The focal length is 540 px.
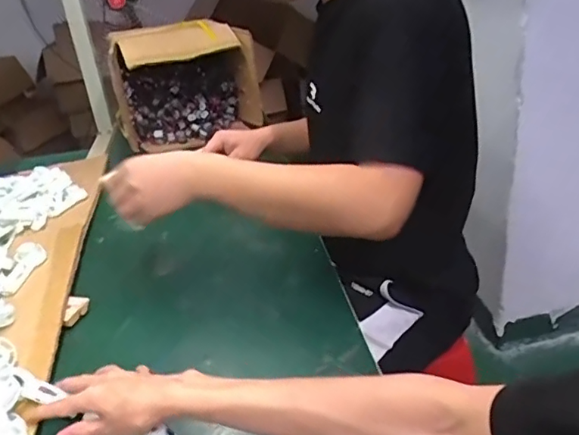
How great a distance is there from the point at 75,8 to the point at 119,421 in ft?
3.40

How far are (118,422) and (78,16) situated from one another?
3.361ft

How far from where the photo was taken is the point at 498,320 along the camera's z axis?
1.51m

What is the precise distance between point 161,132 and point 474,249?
88.9cm

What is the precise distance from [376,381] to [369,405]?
0.78 inches

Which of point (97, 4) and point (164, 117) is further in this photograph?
point (97, 4)

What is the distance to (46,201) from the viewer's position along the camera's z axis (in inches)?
36.43

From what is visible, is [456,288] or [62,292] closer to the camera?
[62,292]

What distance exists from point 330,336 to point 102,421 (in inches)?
10.45

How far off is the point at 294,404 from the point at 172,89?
92.7cm

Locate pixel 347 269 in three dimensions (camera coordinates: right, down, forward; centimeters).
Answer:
(9.5, 8.6, 89.2)

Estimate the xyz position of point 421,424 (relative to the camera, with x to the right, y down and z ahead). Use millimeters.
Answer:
(90, 140, 367)

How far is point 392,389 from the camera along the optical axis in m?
0.39

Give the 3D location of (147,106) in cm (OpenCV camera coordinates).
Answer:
(-31.6, -24.6, 120.1)

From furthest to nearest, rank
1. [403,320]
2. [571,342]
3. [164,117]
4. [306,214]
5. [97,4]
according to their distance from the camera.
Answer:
[97,4] > [571,342] > [164,117] > [403,320] > [306,214]

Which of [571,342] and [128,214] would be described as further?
[571,342]

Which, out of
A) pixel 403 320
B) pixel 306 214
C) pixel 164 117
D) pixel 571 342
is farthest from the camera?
pixel 571 342

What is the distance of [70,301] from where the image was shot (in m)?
0.70

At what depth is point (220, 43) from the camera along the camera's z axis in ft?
3.91

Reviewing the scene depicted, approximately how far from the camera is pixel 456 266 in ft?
2.96

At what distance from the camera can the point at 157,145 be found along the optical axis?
3.957 ft

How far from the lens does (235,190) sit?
0.69 m

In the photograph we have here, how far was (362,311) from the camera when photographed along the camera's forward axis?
2.830ft
